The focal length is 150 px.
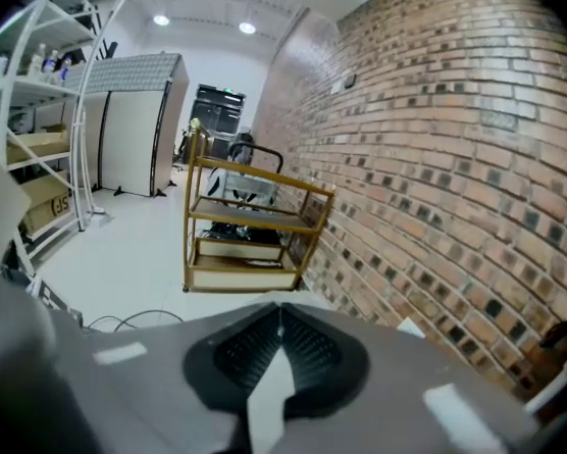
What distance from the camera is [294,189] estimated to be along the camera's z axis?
1257mm

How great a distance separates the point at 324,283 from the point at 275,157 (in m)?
1.600

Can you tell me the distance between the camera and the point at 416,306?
0.363 m

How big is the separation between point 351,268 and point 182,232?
4.243 feet

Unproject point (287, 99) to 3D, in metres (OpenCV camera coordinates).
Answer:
(0.053, -1.714, 1.742)

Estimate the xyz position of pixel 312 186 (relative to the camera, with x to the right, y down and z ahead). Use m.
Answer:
(0.132, -0.185, 0.682)

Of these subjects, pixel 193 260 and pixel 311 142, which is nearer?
pixel 193 260

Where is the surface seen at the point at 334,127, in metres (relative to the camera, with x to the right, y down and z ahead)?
(0.321, -0.623, 0.845)

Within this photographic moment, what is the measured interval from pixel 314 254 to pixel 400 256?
49.7 cm

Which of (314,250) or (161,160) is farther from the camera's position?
(161,160)

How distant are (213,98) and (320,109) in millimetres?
5173

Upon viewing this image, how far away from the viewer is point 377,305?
48.9cm

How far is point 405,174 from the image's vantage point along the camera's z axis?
1.505ft

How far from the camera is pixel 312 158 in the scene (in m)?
1.051

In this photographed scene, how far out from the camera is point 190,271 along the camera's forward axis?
25.58 inches

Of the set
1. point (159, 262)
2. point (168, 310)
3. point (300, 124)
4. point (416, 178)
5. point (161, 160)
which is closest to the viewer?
point (416, 178)

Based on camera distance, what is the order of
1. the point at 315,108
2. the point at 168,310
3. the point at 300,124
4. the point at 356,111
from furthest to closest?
the point at 300,124 > the point at 315,108 > the point at 356,111 > the point at 168,310

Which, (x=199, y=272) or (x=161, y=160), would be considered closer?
(x=199, y=272)

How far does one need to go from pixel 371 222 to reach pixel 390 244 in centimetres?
12.0

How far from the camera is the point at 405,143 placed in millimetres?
453

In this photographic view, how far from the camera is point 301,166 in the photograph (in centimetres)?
119.2

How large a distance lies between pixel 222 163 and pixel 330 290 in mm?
748

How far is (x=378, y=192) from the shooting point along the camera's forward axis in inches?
22.11
